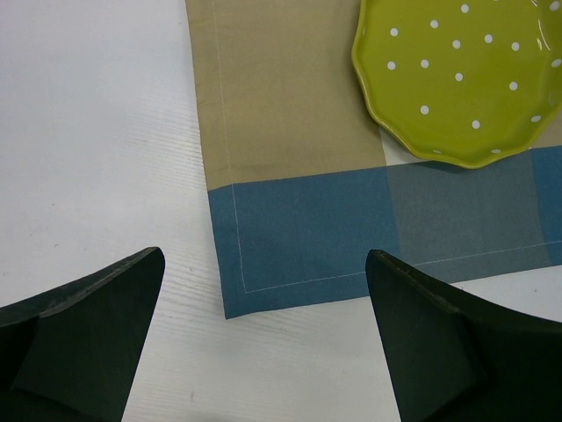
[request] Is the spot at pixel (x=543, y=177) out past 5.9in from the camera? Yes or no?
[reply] Yes.
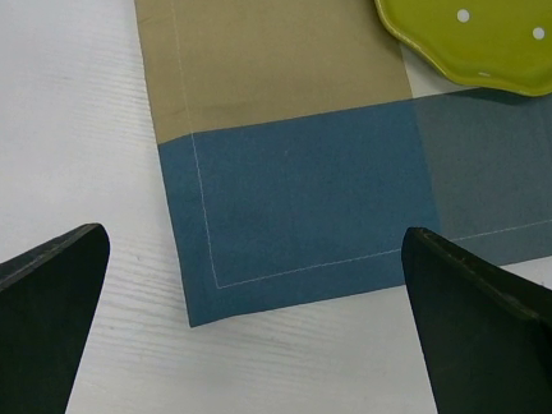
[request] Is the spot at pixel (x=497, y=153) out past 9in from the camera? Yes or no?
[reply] Yes.
